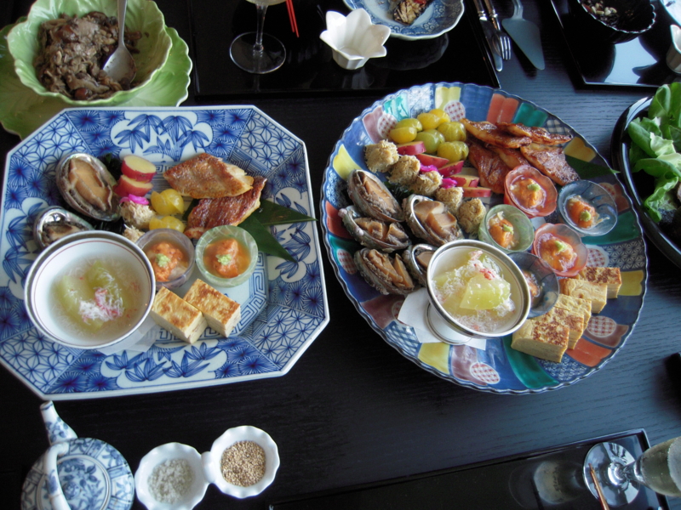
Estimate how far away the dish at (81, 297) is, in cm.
51.9
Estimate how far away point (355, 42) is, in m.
0.742
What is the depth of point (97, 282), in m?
0.484
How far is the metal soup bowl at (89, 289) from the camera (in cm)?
51.9
